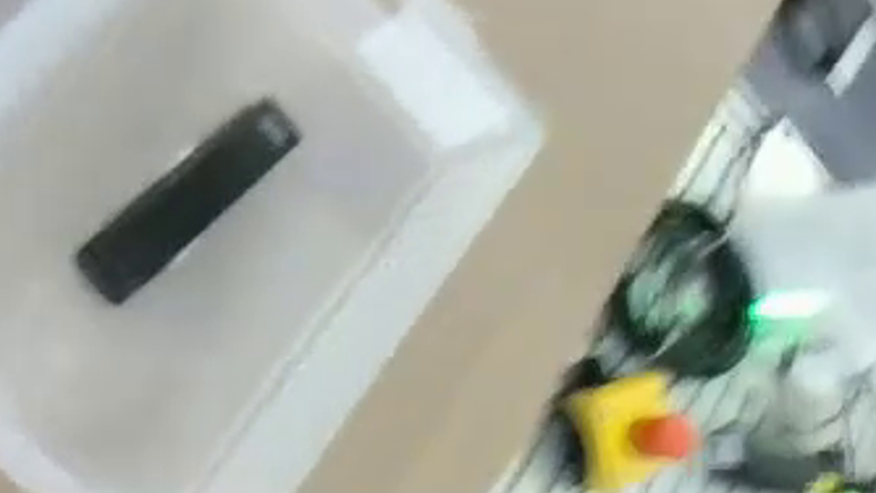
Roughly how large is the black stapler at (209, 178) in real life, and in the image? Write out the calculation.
Physical size ≈ 12.3 cm
Opposite edges: (90, 285), (285, 112)
Apparent size = √((285 - 90)² + (285 - 112)²) = 261 px
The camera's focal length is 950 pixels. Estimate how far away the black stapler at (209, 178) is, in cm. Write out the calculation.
Distance from the camera = focal length × physical size / apparent size = 950 × 12.3 / 261 = 44.8 cm
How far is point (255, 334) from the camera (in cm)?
46.6
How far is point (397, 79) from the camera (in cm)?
51.0
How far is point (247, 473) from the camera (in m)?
0.425
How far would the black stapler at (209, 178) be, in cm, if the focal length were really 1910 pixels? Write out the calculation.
Distance from the camera = focal length × physical size / apparent size = 1910 × 12.3 / 261 = 90.0 cm
